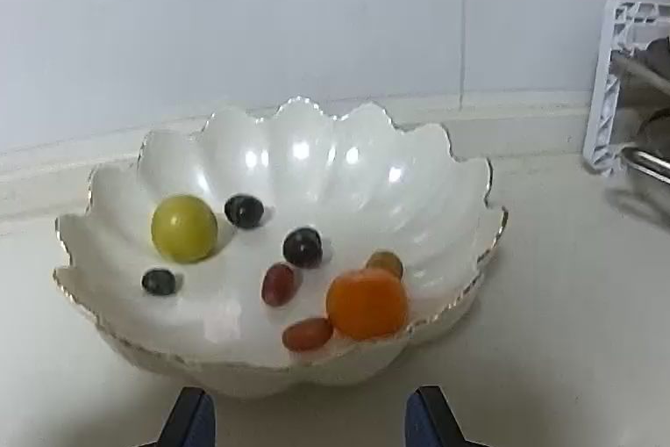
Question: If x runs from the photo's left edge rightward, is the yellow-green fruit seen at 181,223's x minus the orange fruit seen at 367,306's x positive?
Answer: no

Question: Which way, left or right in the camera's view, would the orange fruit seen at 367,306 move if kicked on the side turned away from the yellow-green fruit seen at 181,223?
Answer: left

